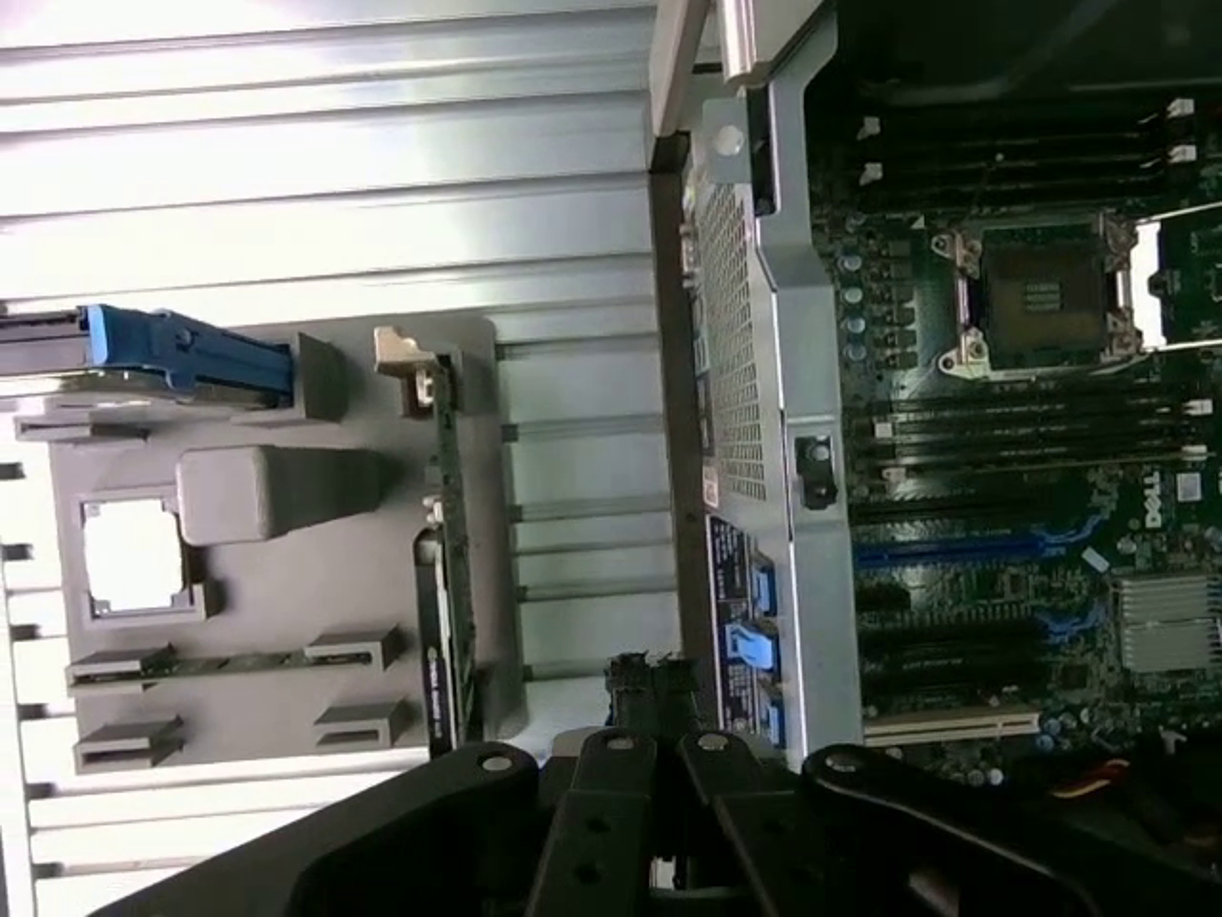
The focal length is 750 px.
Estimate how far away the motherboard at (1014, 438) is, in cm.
35.3
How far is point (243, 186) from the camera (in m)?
0.37
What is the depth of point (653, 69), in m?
0.29
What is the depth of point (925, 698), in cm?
35.7
